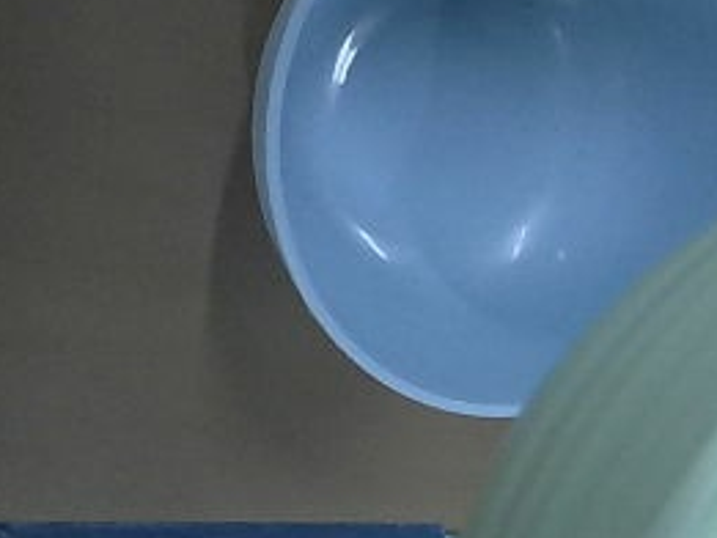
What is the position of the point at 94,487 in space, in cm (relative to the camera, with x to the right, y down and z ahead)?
(-6.7, 5.6, 32.7)

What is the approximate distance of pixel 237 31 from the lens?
1.039 ft

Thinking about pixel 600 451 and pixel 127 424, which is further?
pixel 127 424

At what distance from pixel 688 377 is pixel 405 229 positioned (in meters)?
0.23

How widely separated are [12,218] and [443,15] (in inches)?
4.69

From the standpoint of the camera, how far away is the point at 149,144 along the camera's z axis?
1.030 ft

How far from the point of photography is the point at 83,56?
303 millimetres

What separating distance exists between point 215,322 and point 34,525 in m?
0.07

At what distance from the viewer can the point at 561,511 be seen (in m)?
0.11

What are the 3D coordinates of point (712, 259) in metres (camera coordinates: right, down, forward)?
(0.035, -0.001, 0.126)

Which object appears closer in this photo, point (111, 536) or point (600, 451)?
point (600, 451)

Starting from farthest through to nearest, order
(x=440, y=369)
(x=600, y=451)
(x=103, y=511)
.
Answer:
(x=103, y=511) > (x=440, y=369) > (x=600, y=451)

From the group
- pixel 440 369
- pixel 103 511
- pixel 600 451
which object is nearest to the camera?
pixel 600 451

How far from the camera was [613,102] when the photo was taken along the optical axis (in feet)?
1.12

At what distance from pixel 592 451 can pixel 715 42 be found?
0.759ft

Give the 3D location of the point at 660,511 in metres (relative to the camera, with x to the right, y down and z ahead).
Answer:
(0.024, 0.019, 0.101)

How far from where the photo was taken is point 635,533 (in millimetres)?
102

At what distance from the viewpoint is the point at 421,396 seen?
293 mm

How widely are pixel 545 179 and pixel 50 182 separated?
0.431ft

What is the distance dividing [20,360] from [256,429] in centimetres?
6.7

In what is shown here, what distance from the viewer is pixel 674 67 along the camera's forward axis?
0.33 m

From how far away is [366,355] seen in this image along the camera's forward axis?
11.35 inches

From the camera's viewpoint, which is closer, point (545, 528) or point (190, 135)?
point (545, 528)
